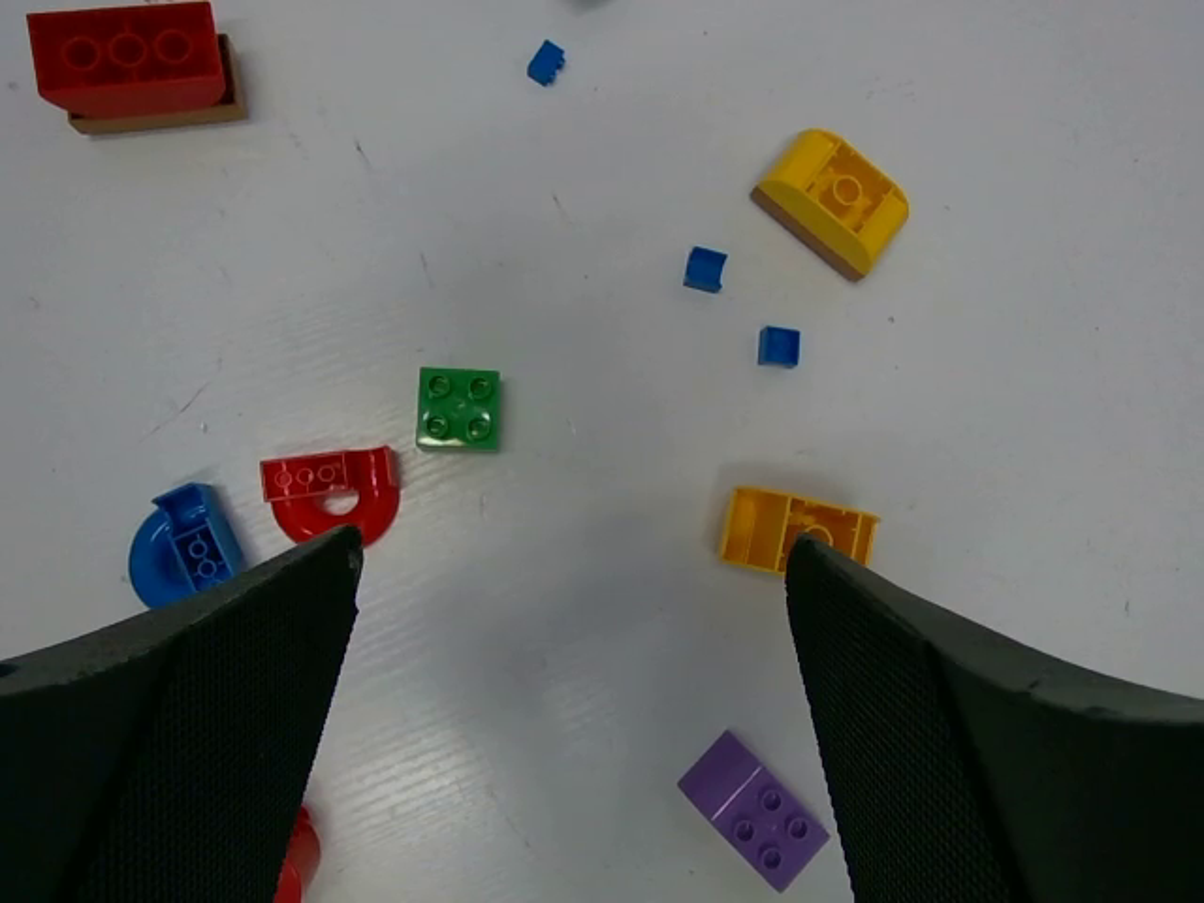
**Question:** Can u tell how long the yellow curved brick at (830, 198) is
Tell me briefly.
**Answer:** 6.0 cm end to end.

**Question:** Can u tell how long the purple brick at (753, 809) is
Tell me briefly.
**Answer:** 5.9 cm end to end.

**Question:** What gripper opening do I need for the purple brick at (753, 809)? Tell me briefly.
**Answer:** 3.1 cm wide.

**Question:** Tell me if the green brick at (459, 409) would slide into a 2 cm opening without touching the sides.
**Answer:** no

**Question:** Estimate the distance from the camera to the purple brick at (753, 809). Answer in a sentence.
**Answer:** I'd say 29.5 cm.

